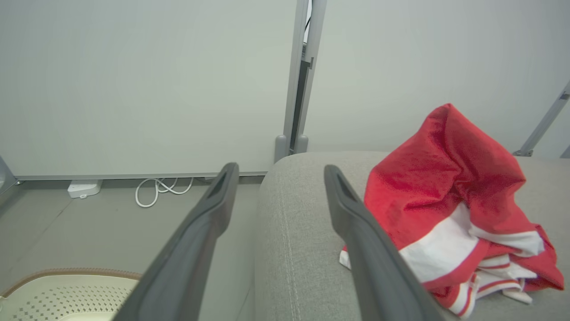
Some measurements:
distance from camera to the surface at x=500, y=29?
Roughly 25.2 in.
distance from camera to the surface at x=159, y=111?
Roughly 25.9 in.
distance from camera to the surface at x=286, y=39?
Roughly 23.6 in.
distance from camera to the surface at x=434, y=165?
Roughly 8.9 in.
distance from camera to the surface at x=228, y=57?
Roughly 23.7 in.
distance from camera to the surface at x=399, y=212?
Roughly 8.5 in.
